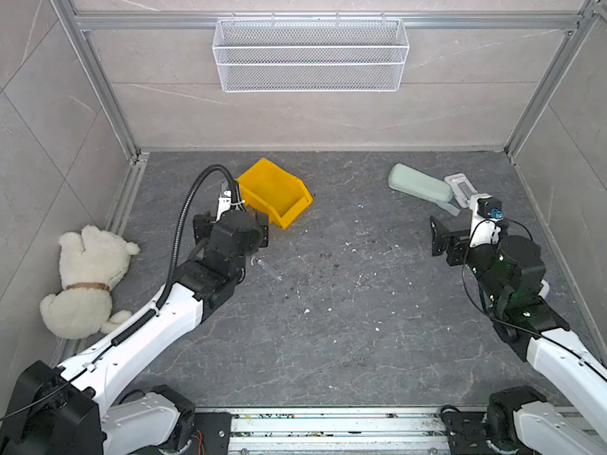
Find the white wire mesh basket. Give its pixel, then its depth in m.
(243, 61), 0.958 m
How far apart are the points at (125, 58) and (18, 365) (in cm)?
72.7
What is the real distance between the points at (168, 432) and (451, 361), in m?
0.565
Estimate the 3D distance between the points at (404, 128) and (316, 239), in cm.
45.0
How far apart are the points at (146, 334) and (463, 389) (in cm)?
64.9
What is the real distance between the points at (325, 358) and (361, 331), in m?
0.100
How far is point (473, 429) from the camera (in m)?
0.750
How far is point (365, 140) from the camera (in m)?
1.261
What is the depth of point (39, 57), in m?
0.852
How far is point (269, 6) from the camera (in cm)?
92.5
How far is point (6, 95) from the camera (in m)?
0.748
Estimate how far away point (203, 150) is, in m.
1.248
